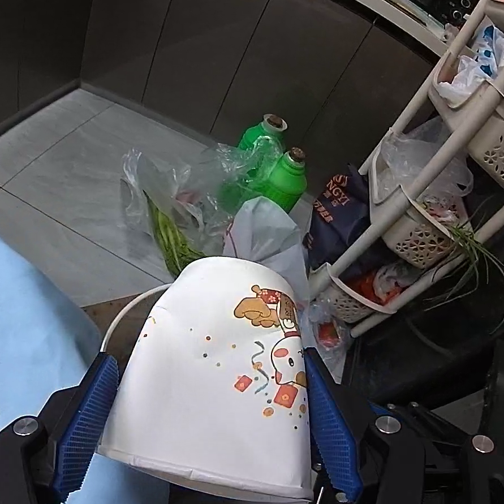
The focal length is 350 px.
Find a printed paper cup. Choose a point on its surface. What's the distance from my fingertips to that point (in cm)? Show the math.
Where the fingertips would meet: at (208, 364), depth ≈ 13.1 cm
Printed paper cup: at (218, 380), depth ≈ 10.5 cm
Ahead = object depth - fingertip depth = 10.5 - 13.1 = -2.6 cm
Right of the fingertips ≈ 0.3 cm
Down from the fingertips ≈ -0.2 cm
Straight-line distance = √(ahead² + right² + down²) = √((-2.6)² + 0.3² + (-0.2)²) = 2.6 cm
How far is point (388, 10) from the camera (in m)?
0.650
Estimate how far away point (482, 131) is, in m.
0.420
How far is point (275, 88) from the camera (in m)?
0.993
